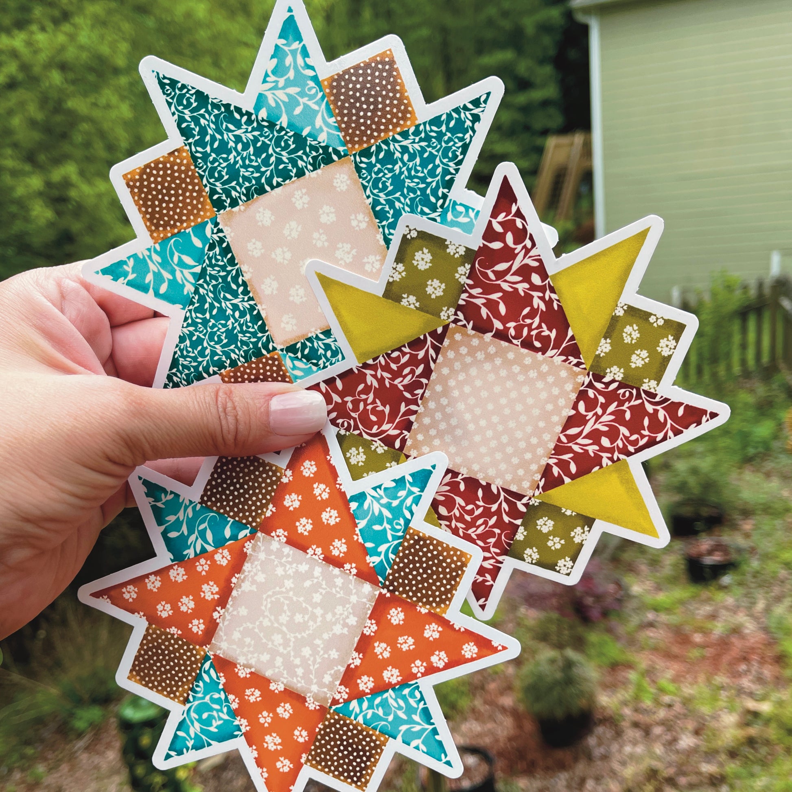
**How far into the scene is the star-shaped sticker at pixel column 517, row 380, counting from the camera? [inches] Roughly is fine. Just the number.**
10

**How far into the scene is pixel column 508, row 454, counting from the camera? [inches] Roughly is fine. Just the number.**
10

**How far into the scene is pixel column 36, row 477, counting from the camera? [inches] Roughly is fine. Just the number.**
10

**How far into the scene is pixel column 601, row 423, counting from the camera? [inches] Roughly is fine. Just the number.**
10

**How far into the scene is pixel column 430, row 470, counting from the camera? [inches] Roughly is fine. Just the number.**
10

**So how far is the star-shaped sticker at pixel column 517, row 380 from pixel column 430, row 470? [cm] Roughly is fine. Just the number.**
3

